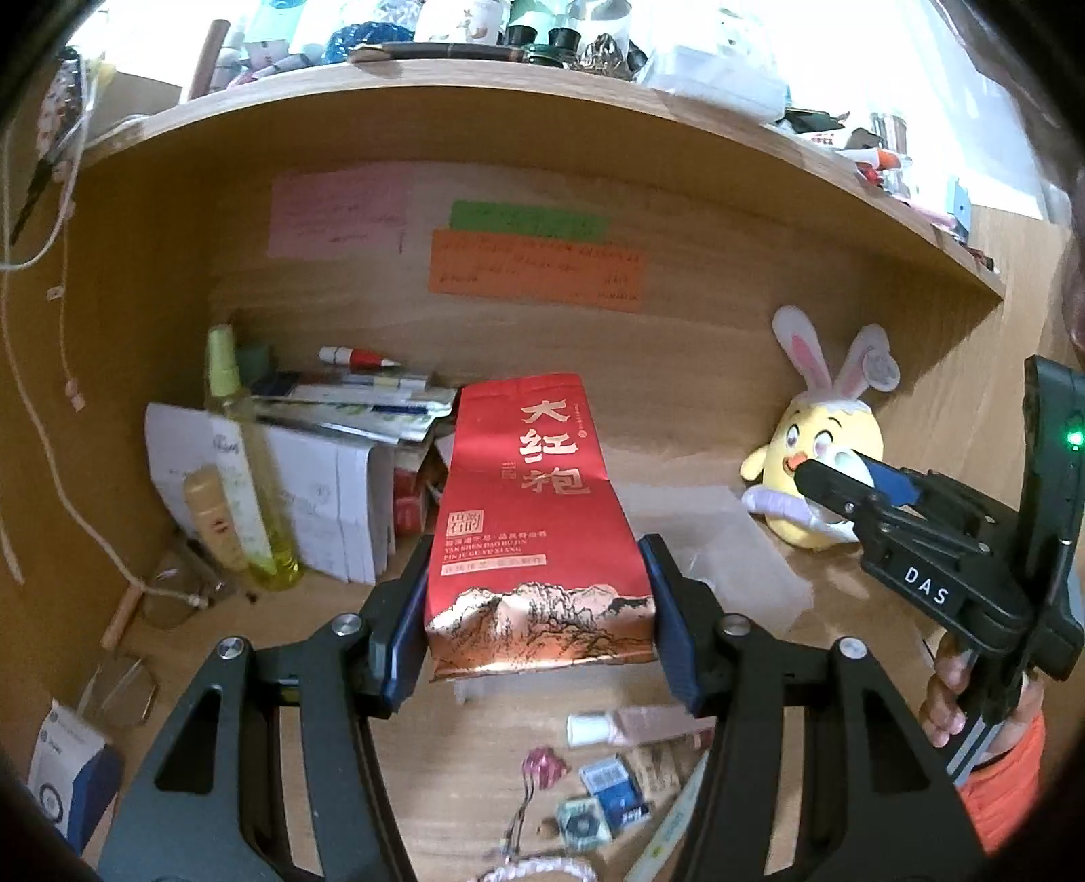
width of the red packet? Roughly is fine. Reply in plain English.
Answer:
Somewhere near 5 cm.
which of the yellow-green bottle and the red packet does the camera see from farther away
Reply in plain English.
Answer:
I think the yellow-green bottle.
